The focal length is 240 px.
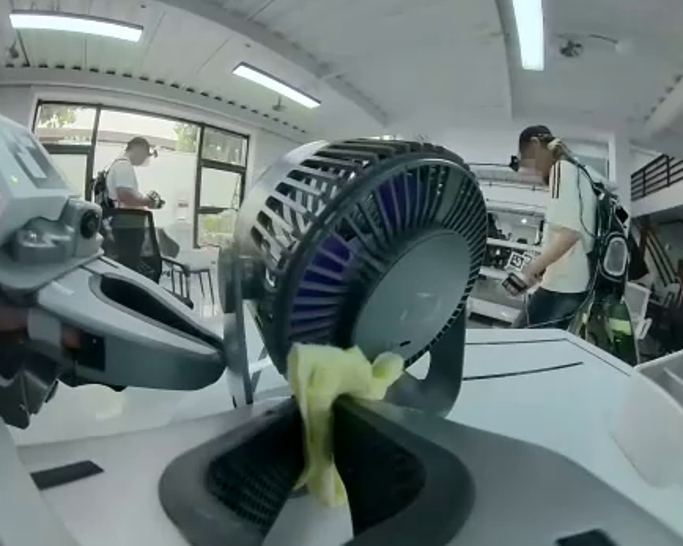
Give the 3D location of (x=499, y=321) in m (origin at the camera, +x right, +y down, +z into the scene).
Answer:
(1.983, 0.591, 2.671)

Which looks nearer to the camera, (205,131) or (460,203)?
(460,203)

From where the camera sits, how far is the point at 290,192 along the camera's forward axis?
0.101 m

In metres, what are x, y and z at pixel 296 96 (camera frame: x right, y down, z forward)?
(-0.509, -2.151, 2.492)

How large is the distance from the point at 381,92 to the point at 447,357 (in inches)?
145.61

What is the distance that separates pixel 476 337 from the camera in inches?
13.10

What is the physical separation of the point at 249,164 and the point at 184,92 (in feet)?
5.440

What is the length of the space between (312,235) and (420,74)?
11.041 ft

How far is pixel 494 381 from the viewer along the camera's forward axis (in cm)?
22.2

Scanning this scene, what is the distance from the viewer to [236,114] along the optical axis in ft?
10.916

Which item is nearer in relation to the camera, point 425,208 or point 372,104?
point 425,208

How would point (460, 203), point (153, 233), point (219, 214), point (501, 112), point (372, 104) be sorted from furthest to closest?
point (219, 214) → point (372, 104) → point (501, 112) → point (153, 233) → point (460, 203)

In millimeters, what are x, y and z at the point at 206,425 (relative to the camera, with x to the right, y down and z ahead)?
(-49, 57, 71)

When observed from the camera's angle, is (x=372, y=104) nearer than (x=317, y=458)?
No

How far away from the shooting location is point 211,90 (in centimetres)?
272.3

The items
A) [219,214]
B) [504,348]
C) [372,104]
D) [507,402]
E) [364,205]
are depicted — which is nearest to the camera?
[364,205]

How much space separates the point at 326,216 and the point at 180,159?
4.398 m

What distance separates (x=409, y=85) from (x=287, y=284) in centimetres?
358.7

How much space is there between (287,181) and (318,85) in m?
3.625

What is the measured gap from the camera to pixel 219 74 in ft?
7.751

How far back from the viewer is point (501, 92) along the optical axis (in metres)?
2.240

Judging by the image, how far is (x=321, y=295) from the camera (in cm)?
10.1

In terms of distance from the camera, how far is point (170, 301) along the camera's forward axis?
136 mm
